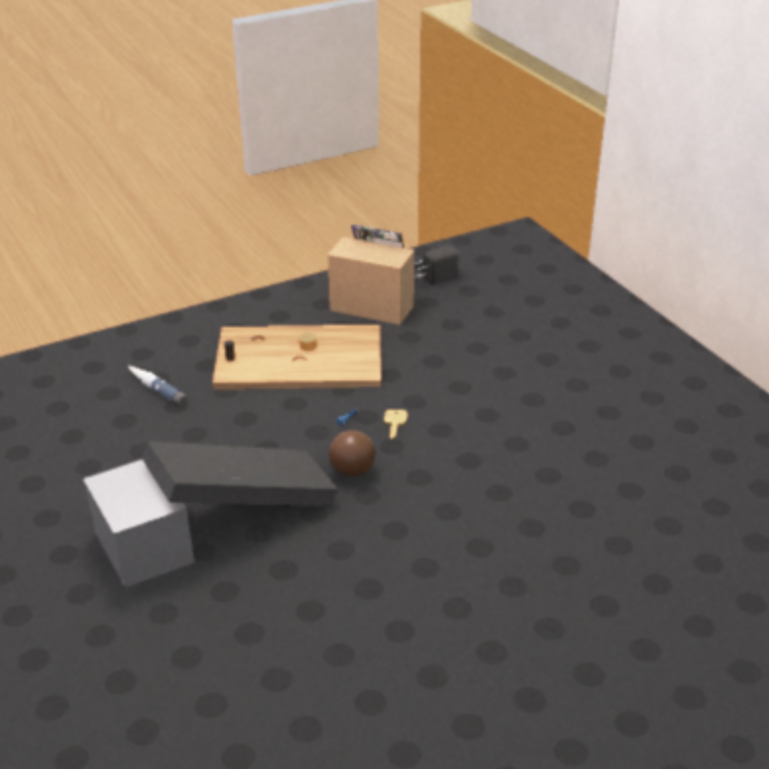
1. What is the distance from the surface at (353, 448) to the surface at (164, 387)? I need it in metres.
0.240
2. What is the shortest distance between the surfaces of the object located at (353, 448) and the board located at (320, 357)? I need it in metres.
0.117
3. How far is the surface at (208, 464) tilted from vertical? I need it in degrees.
65
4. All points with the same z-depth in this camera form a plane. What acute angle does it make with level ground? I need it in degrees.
55
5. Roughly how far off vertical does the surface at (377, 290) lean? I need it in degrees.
0
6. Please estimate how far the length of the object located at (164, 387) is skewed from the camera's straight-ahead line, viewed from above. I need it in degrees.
46
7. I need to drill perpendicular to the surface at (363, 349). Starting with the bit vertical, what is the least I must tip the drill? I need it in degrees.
0
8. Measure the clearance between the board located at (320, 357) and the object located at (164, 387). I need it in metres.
0.033
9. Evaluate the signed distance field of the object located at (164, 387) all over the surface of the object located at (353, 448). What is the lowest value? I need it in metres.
0.182
